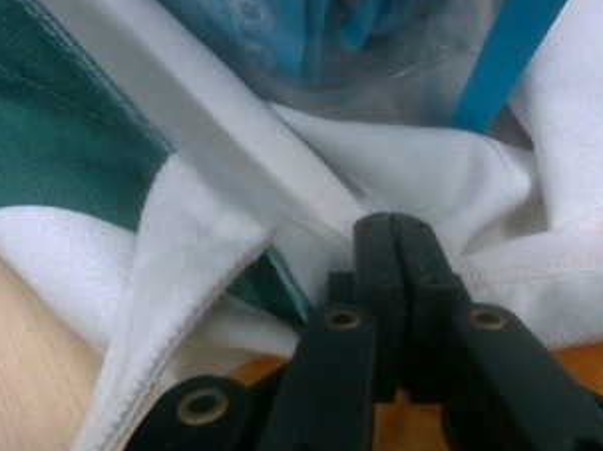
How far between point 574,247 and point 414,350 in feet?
0.23

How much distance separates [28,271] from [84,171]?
33 mm

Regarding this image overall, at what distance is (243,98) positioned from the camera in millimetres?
145

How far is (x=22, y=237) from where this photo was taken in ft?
0.35

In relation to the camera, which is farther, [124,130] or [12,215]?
[124,130]

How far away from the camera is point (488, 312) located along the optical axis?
0.07 meters

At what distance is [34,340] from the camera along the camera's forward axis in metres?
0.13

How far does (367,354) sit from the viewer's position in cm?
6.2

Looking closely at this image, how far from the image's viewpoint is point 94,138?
0.450 feet

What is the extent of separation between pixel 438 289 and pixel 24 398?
113mm

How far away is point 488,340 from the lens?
2.46 inches

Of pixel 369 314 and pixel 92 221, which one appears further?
pixel 92 221

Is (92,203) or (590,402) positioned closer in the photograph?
(590,402)

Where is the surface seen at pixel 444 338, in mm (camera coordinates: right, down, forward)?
(24, 19, 71)

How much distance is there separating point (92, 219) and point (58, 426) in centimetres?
5.5

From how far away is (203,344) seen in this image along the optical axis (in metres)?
0.10

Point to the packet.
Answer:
[305,20]

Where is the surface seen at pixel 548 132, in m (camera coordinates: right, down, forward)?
(0.092, -0.035, 0.151)
